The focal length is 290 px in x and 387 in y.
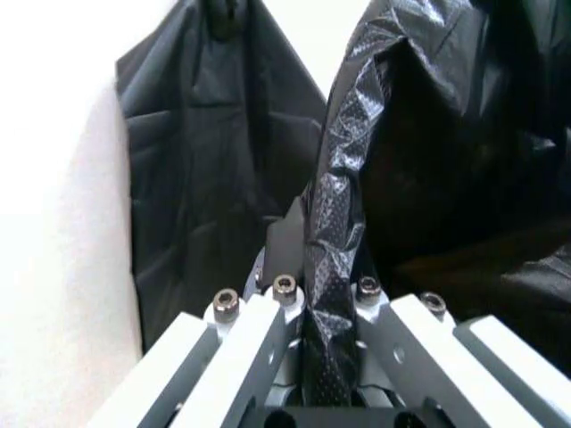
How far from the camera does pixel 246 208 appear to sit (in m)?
0.42

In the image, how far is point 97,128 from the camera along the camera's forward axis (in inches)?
12.05

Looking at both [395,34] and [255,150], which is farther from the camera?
[255,150]

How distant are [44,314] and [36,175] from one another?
11.3 cm

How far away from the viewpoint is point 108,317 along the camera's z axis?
0.35m

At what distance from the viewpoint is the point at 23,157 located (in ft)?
0.89

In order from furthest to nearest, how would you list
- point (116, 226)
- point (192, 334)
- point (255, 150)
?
point (255, 150), point (116, 226), point (192, 334)

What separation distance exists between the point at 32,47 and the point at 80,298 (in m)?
0.20

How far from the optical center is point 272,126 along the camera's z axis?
395 millimetres

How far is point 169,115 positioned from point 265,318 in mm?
277

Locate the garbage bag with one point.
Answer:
(335,259)

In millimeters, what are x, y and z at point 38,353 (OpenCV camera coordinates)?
(-263, 112, 310)

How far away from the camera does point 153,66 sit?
28.9 cm

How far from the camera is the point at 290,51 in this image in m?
0.38

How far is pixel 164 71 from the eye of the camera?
0.30m

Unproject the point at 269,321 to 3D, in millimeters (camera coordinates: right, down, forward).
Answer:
(-3, 22, 78)

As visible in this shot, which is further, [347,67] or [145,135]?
[145,135]

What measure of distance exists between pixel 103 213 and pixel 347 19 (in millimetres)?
441
